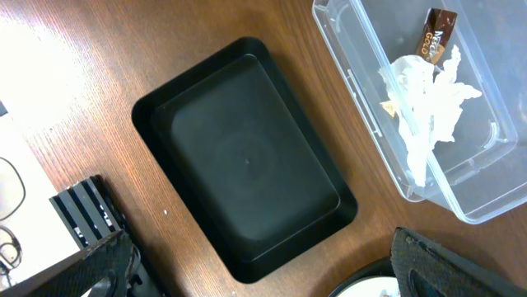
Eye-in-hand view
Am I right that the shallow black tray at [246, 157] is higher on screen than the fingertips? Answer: Yes.
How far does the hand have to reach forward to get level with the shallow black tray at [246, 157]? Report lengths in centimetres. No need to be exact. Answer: Roughly 26cm.
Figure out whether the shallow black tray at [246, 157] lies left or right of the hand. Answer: Left.
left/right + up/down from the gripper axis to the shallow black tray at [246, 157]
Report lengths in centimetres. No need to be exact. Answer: 2cm to the left / 10cm down.
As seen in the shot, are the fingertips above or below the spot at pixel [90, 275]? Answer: Above.
